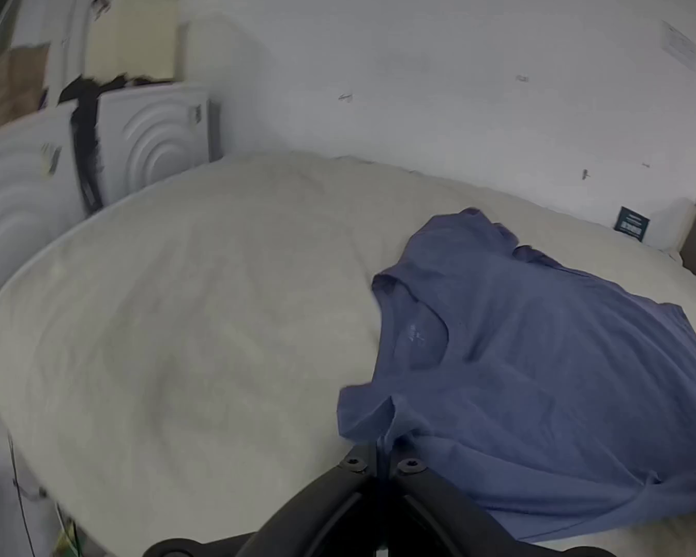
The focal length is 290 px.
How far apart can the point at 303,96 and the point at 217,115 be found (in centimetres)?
46.7

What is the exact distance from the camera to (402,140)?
1.059 m

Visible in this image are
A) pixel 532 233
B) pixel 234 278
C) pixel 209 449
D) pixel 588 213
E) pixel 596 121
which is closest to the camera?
pixel 209 449

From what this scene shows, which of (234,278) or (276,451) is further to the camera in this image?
(234,278)

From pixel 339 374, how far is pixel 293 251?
22.2 centimetres

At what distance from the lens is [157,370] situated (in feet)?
0.743

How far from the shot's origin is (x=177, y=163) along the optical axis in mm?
1021

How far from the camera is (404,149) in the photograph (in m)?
1.072

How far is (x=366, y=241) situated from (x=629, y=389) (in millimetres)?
395

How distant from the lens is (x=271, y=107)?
1140mm

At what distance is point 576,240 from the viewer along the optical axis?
61.4 cm

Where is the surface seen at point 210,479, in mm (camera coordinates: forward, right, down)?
(154, -98, 129)

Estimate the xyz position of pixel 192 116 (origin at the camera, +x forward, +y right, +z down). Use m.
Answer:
(1.007, -0.651, -0.672)

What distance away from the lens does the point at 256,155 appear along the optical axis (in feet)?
3.395

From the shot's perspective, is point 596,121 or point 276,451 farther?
point 596,121

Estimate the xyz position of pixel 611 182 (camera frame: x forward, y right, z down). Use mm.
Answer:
(819, 1020, -429)

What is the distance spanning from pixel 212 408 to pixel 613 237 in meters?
1.196

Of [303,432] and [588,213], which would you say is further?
[588,213]

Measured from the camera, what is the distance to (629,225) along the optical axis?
84.8 cm

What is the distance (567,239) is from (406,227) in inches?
17.97

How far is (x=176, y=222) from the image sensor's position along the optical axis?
19.46 inches

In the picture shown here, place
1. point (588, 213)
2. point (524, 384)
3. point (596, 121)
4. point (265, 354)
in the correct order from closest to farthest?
point (524, 384) < point (265, 354) < point (596, 121) < point (588, 213)

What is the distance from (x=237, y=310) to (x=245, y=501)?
0.194 m
